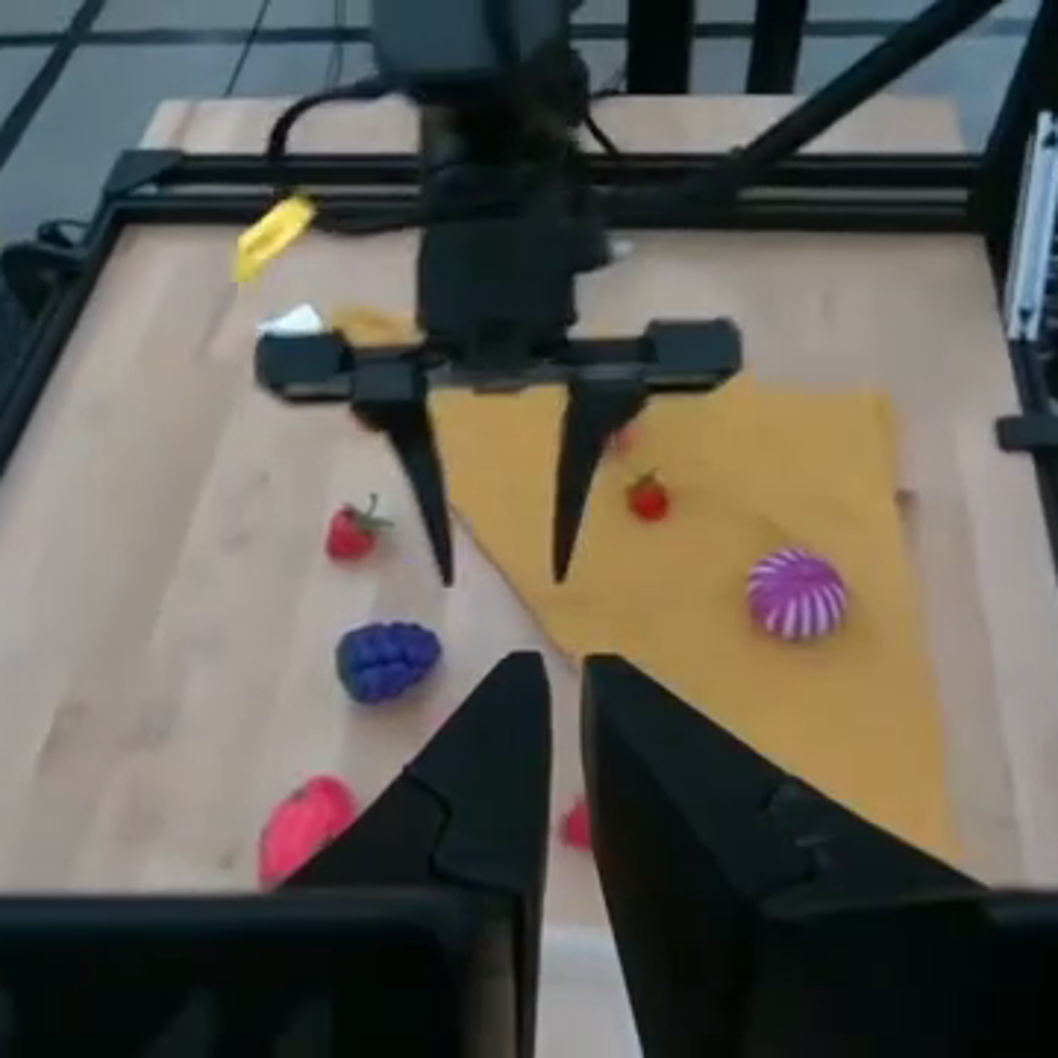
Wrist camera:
* **the pink ball at (797,589) to the small strawberry at (645,495) straight line:** 119 mm
* **depth of the pink ball at (797,589):** 544 mm
* **grip width for the pink ball at (797,589):** 54 mm
